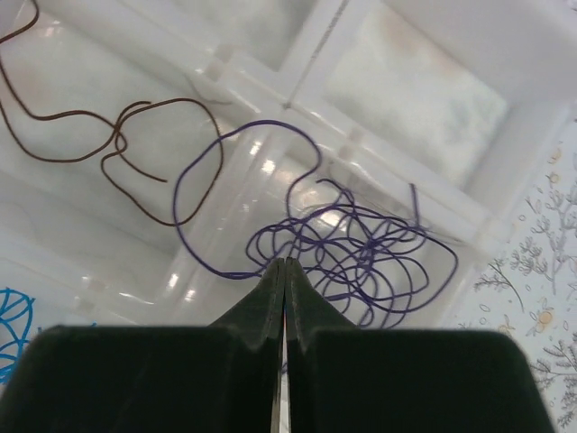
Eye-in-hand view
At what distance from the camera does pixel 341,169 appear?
~176 mm
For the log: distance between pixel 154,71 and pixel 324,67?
~110 mm
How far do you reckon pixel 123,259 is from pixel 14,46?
~138 mm
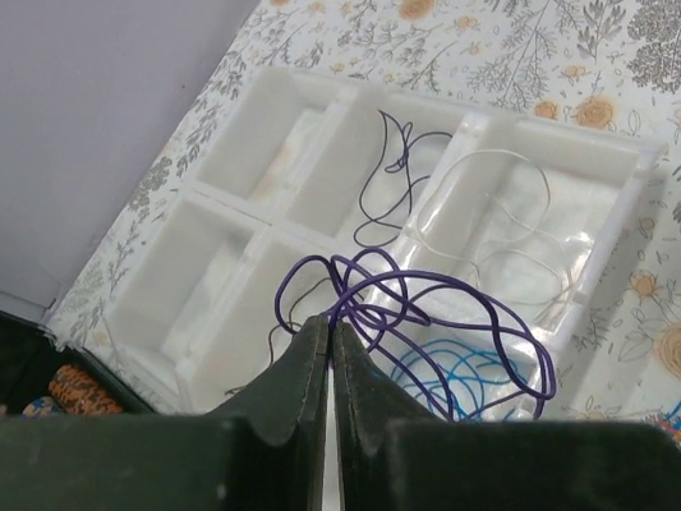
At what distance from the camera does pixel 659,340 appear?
~341 mm
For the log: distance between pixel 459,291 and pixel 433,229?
~49 mm
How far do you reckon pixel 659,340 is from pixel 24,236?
~627 mm
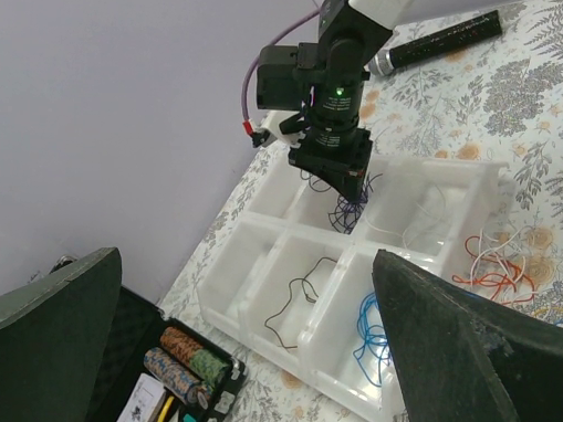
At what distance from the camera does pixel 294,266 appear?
~664 mm
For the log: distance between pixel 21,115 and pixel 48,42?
~128 mm
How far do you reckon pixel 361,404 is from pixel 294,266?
~229 mm
